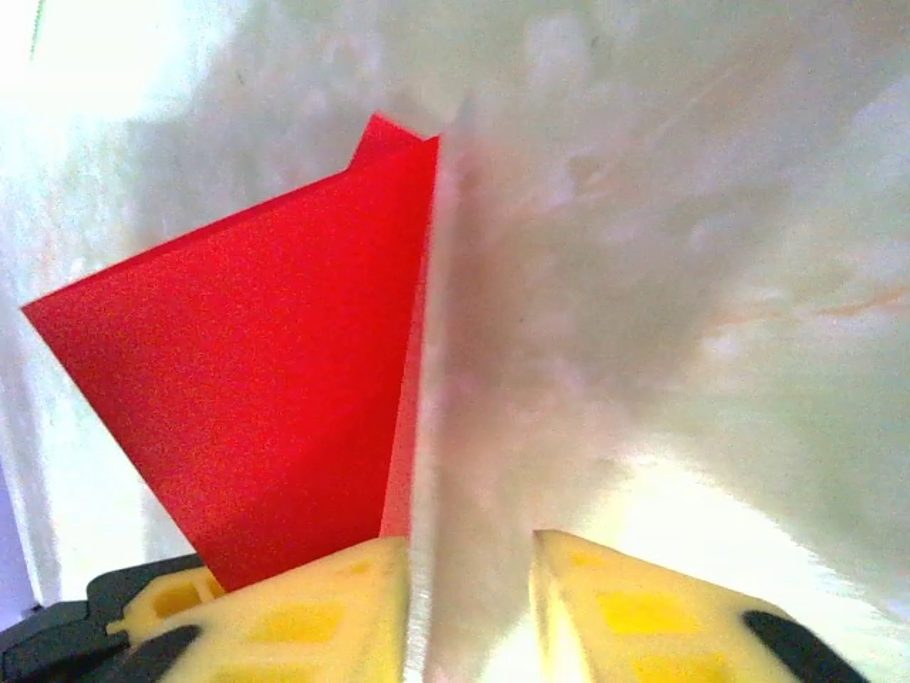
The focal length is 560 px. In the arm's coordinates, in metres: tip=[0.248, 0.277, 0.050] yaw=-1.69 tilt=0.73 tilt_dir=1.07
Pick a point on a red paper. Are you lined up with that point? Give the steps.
Red paper: at (235, 352)
Where the gripper would land, going straight down: (584, 478)
Gap right in the image ≈ -0.048 m
Gap up in the image ≈ 0.032 m
Image right, in the arm's axes = (cos(yaw), sin(yaw)) = (cos(-1.69), sin(-1.69)) = (-0.119, -0.993)
Image up, in the arm's axes = (-sin(yaw), cos(yaw)) = (0.993, -0.119)
Move = gap right × image right + gap up × image up = -0.048 × (-0.119, -0.993) + 0.032 × (0.993, -0.119) = (0.037, 0.044) m
Goal = tip + move = (0.248, 0.277) + (0.037, 0.044) = (0.285, 0.321) m
Length of the move = √(0.037² + 0.044²) = 0.057 m
Lined up (within 0.02 m)? 0.057 ≥ 0.02, so no
